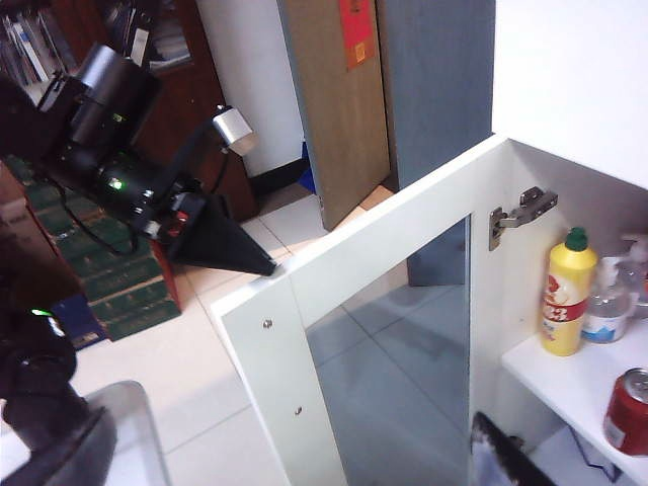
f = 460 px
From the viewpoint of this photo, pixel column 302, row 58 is one hundred fifty-eight centimetres away.
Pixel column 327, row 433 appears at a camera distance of fifty-seven centimetres.
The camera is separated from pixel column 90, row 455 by eight centimetres.
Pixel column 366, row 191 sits two hundred eighteen centimetres from the camera.
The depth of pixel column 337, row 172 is one hundred ninety-five centimetres.
